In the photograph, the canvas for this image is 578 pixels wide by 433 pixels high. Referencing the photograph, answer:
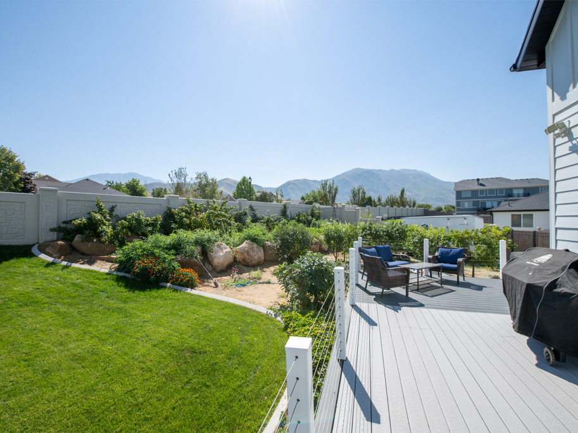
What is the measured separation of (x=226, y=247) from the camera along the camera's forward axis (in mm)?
9573

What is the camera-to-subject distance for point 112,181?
111ft

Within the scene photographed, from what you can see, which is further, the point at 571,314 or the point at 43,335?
the point at 43,335

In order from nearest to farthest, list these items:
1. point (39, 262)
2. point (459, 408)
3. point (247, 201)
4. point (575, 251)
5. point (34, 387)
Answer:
point (459, 408)
point (34, 387)
point (575, 251)
point (39, 262)
point (247, 201)

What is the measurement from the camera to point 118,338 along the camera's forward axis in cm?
385

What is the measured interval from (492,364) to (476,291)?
3.61m

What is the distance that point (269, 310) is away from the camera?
5482 millimetres

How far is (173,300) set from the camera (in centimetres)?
545

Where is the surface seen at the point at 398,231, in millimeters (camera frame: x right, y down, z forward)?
(4858, 654, 10969)

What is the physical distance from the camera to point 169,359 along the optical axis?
3.53 meters

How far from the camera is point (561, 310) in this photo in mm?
2619

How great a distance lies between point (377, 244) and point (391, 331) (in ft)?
25.2

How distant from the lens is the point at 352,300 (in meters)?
5.07

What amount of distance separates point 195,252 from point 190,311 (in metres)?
3.58

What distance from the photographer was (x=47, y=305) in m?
4.46

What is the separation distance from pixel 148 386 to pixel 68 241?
7.29 metres

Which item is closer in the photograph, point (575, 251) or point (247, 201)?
point (575, 251)

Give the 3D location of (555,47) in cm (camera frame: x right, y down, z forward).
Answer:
(449, -286, 420)

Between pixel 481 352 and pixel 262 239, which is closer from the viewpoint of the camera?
pixel 481 352

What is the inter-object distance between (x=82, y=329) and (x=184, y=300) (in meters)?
1.87

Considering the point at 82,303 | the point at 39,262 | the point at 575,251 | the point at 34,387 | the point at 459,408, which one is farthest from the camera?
the point at 39,262

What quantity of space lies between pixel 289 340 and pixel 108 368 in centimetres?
328

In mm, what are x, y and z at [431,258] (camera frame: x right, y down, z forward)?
(4306, 1270, 7446)
